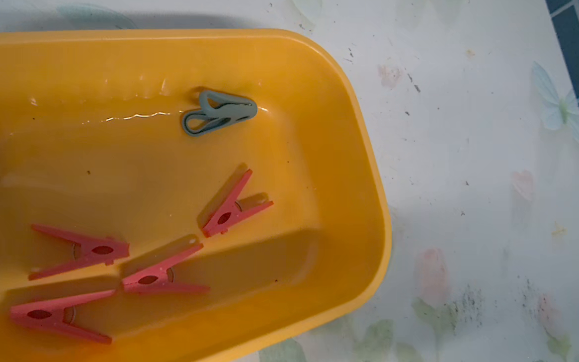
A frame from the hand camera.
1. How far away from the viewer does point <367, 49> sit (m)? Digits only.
0.349
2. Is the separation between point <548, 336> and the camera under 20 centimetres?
no
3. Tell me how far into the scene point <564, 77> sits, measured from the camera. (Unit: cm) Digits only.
51.8
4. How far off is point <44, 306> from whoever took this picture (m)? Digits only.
0.157
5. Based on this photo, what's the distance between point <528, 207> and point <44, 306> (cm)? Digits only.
46.7
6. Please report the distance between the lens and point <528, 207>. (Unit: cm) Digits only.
41.8
